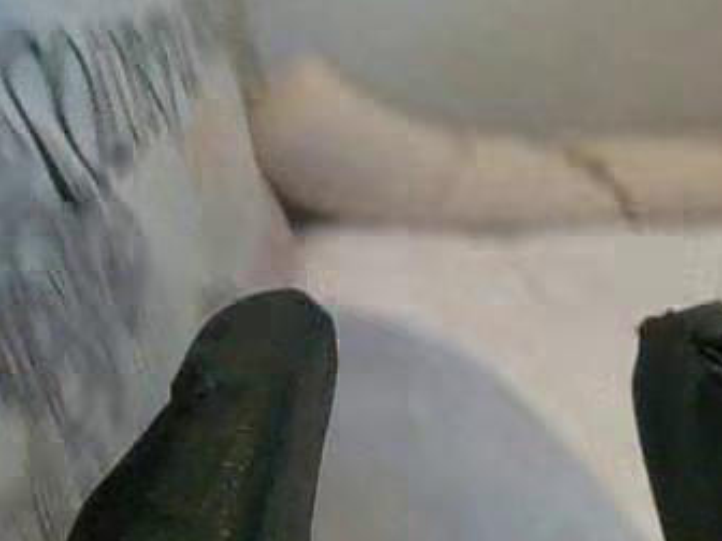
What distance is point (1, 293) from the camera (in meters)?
0.223

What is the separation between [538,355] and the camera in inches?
30.91

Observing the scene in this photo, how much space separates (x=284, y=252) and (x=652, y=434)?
0.818 meters

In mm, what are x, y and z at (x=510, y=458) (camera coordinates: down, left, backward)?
(58, -46, -269)

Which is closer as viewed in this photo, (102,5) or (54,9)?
(54,9)

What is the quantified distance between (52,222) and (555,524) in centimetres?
17.3

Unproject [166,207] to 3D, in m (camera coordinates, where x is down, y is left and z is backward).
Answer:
(-0.031, 0.096, -0.443)

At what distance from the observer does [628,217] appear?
45.82 inches

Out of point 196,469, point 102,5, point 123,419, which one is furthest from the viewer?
point 102,5

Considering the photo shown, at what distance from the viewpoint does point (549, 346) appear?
0.800 meters

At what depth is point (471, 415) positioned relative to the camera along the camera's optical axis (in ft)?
0.947

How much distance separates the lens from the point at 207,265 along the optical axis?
519 millimetres

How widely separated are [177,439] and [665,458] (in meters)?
0.050

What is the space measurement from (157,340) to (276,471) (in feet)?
1.011

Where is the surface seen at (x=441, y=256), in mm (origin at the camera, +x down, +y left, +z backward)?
(-15, -93, -1008)

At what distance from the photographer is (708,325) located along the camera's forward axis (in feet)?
0.276

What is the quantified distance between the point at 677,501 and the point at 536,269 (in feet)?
2.981

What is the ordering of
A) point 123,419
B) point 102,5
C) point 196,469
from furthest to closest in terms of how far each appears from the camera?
point 102,5, point 123,419, point 196,469

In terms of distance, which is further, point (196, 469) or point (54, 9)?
point (54, 9)

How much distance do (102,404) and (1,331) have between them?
71mm

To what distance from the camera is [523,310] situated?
876mm

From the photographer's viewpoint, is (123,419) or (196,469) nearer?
(196,469)

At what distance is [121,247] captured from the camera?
0.337 meters
